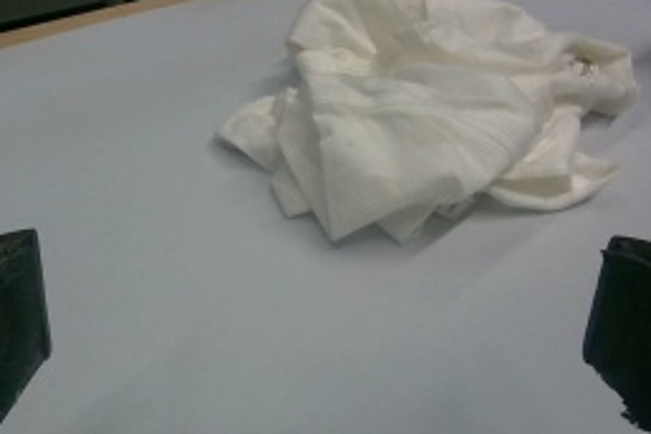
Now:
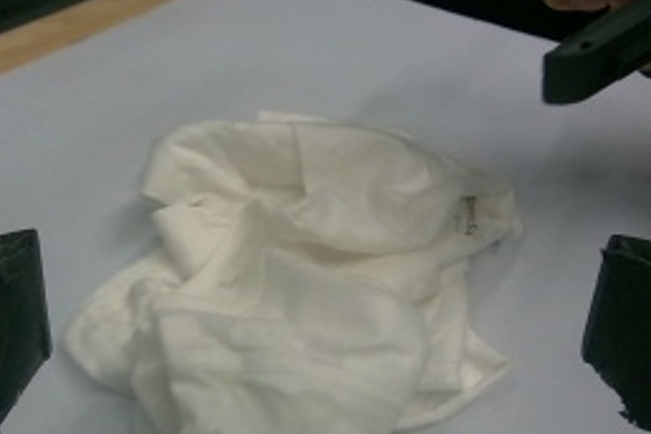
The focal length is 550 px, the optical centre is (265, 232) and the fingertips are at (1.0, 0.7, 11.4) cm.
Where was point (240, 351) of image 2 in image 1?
[373, 95]
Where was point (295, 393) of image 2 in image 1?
[419, 115]
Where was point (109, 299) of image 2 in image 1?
[255, 109]
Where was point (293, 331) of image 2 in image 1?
[419, 87]
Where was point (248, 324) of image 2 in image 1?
[380, 78]
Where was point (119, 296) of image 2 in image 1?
[263, 110]
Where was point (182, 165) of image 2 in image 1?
[325, 19]
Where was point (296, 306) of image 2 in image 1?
[422, 81]
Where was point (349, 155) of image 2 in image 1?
[473, 19]
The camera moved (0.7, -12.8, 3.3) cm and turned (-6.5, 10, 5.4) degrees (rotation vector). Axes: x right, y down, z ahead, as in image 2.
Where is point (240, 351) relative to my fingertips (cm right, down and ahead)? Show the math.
In image 1: (373, 95)
Lens distortion: small
Corrected for the turn = (373, 95) rotated by (6.5, -10, -5.4) degrees = (261, 24)
Disparity in y = 24 - 351 = -327 px
Pixels from centre = 24 - 232 = -208 px
Depth = (focal length × move down - pixels from centre × move ahead) / disparity = (550 × (-12.8) - (-208) × 3.3) / (-327) = (-7040 - (-686.4)) / (-327) = -6353.6 / (-327) = 19.4 cm
Right of the camera = (x - centre x) × depth / focal length = (240 - 265) × 19.4 / 550 = -0.9 cm
Down from the camera = (y - centre y) × depth / focal length = (351 - 232) × 19.4 / 550 = 4.2 cm
From the fingertips = (right, down, depth) - fingertips = (-0.9, 4.2, 19.4) - (1.0, 0.7, 11.4) = (-1.9, 3.5, 8.0) cm
Between the fingers? no
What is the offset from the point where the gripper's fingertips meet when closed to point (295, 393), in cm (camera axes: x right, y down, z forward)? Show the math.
In image 1: (419, 115)
Lens distortion: small
Corrected for the turn = (419, 115) rotated by (6.5, -10, -5.4) degrees = (308, 43)
Disparity in y = 43 - 393 = -350 px
Pixels from centre = 43 - 232 = -189 px
Depth = (focal length × move down - pixels from centre × move ahead) / disparity = (550 × (-12.8) - (-189) × 3.3) / (-350) = (-7040 - (-623.7)) / (-350) = -6416.3 / (-350) = 18.3 cm
Right of the camera = (x - centre x) × depth / focal length = (295 - 265) × 18.3 / 550 = 1.0 cm
Down from the camera = (y - centre y) × depth / focal length = (393 - 232) × 18.3 / 550 = 5.4 cm
From the fingertips = (right, down, depth) - fingertips = (1.0, 5.4, 18.3) - (1.0, 0.7, 11.4) = (0.0, 4.7, 6.9) cm
Between the fingers? no
